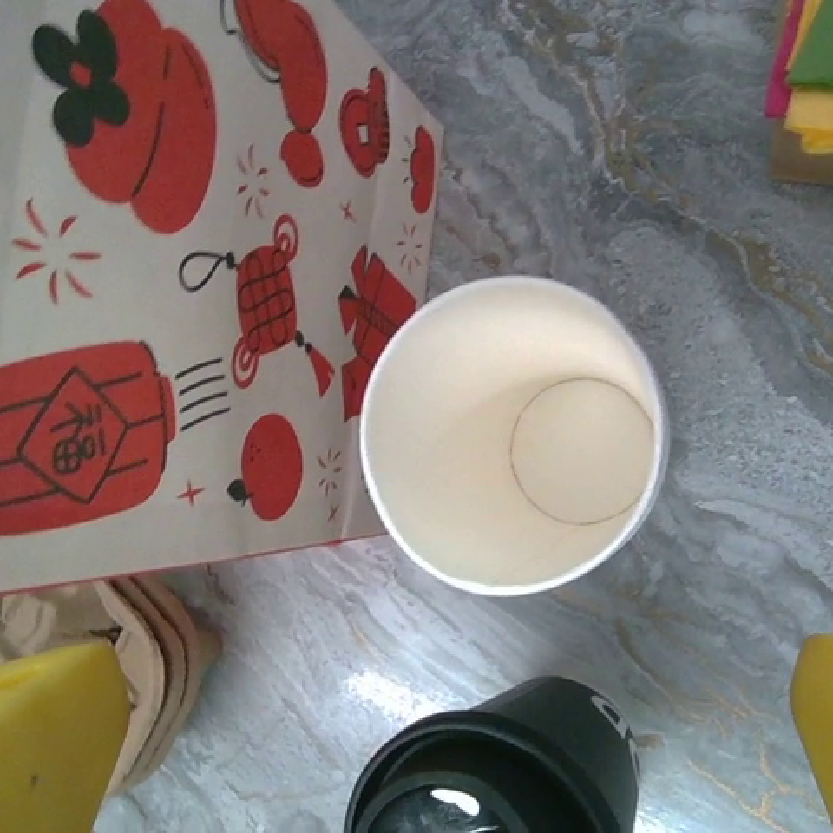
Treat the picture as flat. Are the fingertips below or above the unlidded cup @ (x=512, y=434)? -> The fingertips appear below the unlidded cup @ (x=512, y=434) in the picture.
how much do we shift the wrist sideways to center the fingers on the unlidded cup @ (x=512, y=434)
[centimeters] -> From here, 2.5 cm right.
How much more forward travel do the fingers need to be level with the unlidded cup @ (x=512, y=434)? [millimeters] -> Estimated 194 mm.
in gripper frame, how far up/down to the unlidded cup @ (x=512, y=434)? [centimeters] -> Go 6.0 cm down.
